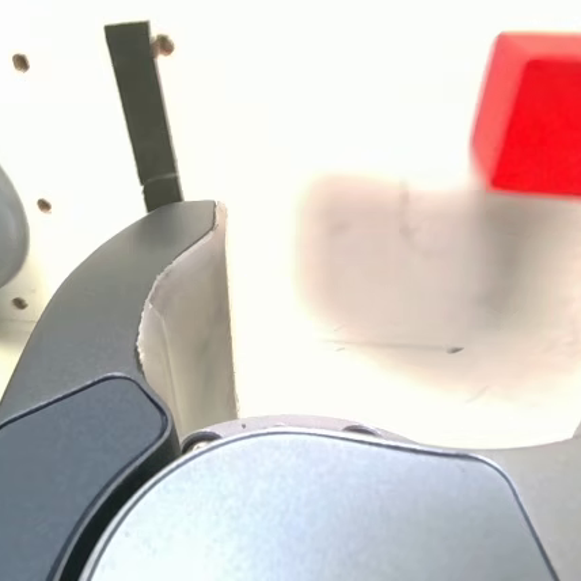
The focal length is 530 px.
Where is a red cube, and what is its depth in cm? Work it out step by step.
Position in the image: (566, 114)
Edge pixels: (561, 195), (574, 34)
Size in the image = √((574 − 561)² + (195 − 34)²) = 162 px
Real size ≈ 4.8 cm
Distance = focal length × real size ÷ size in the image = 530 × 4.8 ÷ 162 = 15.7 cm
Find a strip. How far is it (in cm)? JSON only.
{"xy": [141, 105], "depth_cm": 21.6}
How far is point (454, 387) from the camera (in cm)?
25.2
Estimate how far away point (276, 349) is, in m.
0.268
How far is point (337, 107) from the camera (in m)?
0.198
